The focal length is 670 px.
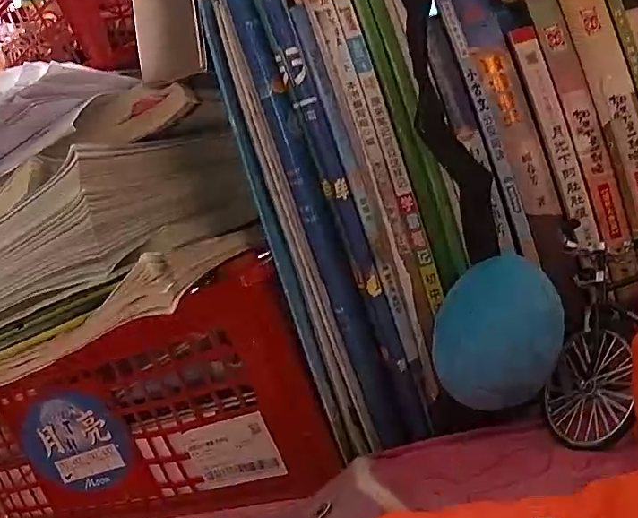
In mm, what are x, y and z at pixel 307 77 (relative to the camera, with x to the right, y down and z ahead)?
(-7, -92, 331)

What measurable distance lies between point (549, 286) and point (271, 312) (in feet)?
0.48

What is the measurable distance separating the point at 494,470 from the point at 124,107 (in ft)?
0.92

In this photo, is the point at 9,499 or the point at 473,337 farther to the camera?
the point at 9,499

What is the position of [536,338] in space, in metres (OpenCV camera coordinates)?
(0.104, 0.036, 0.308)

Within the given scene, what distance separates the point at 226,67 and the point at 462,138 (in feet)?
0.42

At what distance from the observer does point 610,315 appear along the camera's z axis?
324 millimetres

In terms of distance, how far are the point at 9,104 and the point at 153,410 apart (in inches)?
7.90

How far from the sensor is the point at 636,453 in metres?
0.28

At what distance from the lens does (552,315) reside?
311mm

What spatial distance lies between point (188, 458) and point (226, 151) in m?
0.19

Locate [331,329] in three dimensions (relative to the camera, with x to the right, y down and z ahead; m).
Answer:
(0.006, 0.038, 0.361)

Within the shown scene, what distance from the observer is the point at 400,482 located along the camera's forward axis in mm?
335

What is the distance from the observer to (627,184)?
338 mm

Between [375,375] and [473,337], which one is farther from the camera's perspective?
[375,375]

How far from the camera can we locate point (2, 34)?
39.9cm

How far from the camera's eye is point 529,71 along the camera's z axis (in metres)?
0.33

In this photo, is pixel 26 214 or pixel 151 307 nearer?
pixel 151 307

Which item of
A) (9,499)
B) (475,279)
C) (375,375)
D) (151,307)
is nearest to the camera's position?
(151,307)

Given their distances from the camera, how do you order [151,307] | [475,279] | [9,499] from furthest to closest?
[9,499] > [475,279] > [151,307]

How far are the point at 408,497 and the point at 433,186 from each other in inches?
6.32

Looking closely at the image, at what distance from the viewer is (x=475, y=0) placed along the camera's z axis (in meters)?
0.33

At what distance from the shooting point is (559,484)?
28.4 cm
